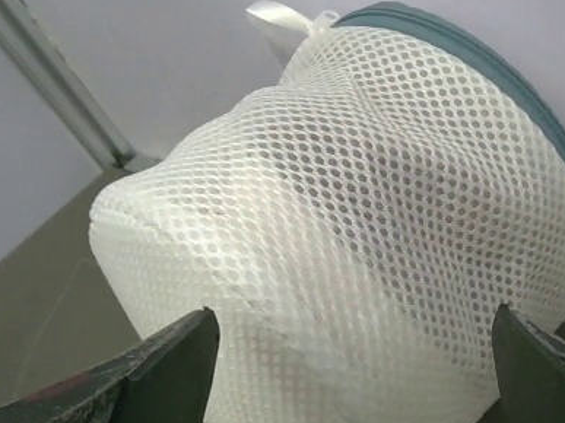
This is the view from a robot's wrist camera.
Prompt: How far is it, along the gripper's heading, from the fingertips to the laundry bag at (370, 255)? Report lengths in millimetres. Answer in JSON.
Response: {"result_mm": 23}

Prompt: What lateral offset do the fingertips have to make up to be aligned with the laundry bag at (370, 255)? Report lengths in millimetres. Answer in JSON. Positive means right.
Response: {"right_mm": 4}

